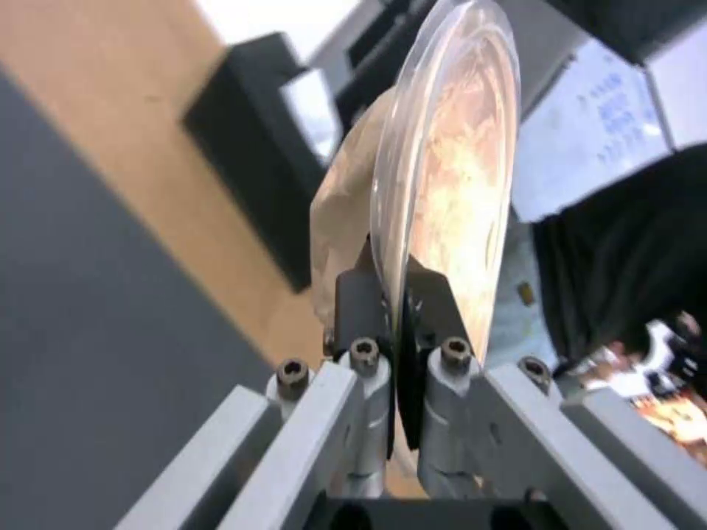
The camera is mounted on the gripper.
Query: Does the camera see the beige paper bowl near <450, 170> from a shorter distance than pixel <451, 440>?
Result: No.
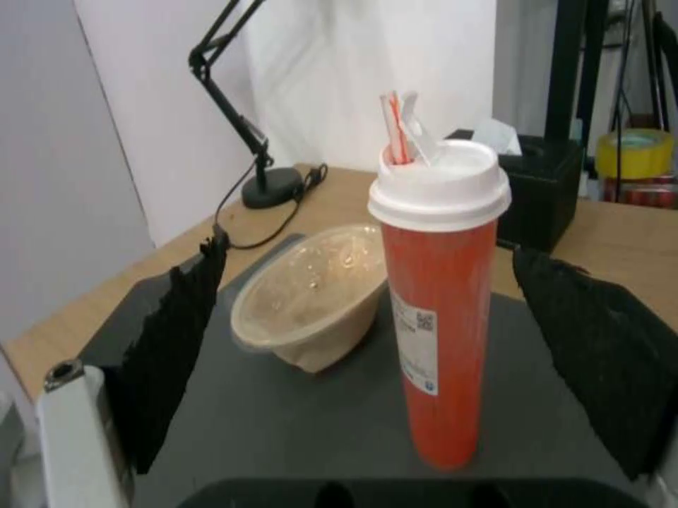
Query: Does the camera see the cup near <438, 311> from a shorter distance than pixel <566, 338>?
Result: No.
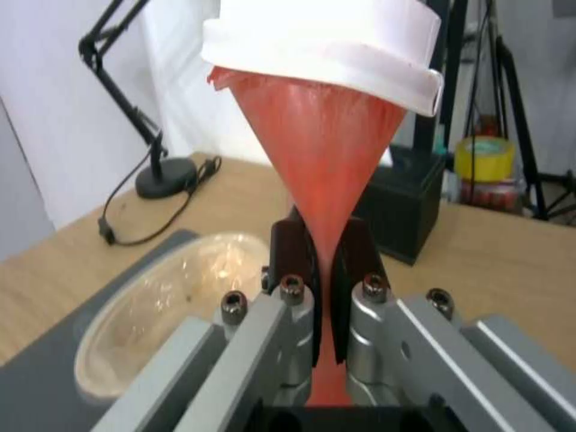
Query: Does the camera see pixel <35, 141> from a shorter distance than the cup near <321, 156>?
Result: No.
